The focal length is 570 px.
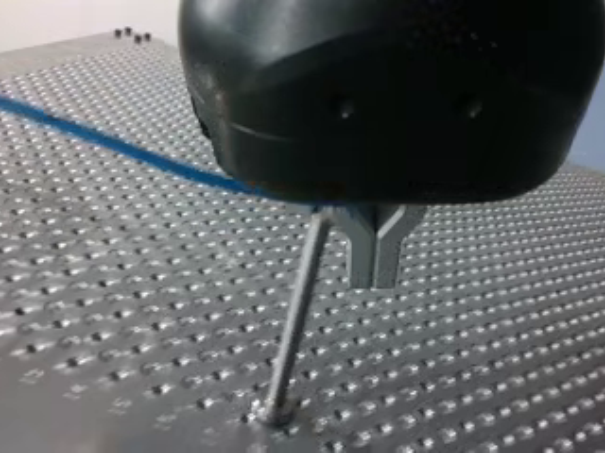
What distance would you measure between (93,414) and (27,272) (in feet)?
0.354

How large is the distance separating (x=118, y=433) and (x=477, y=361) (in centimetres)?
19.9

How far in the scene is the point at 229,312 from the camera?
0.321 metres

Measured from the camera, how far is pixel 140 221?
0.386 m

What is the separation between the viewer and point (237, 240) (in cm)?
39.2

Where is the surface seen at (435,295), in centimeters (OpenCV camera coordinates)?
(9.0, 4.7, 38.3)

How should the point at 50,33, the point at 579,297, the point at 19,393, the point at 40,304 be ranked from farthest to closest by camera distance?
the point at 50,33, the point at 579,297, the point at 40,304, the point at 19,393

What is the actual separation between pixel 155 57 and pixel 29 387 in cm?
60.9

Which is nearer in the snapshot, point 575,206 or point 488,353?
point 488,353

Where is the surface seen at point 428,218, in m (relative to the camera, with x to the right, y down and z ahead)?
(0.110, -0.008, 0.499)

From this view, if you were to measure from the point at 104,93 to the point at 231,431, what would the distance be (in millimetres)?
449

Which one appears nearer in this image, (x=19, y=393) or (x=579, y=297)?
(x=19, y=393)

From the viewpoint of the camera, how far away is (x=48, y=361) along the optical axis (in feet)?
0.853

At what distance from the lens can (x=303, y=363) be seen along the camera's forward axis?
0.963 ft

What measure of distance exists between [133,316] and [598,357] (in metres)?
0.285

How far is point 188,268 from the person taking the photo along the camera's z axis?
0.348 m

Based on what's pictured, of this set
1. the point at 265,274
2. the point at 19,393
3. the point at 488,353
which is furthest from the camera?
the point at 265,274

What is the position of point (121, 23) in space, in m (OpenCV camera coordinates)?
(-0.415, -0.468, 1.368)

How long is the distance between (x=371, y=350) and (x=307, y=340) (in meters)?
0.036

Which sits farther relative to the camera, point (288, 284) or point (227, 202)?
point (227, 202)

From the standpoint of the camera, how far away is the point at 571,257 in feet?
1.605

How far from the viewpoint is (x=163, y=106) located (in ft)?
1.978

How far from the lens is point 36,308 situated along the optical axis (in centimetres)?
28.9
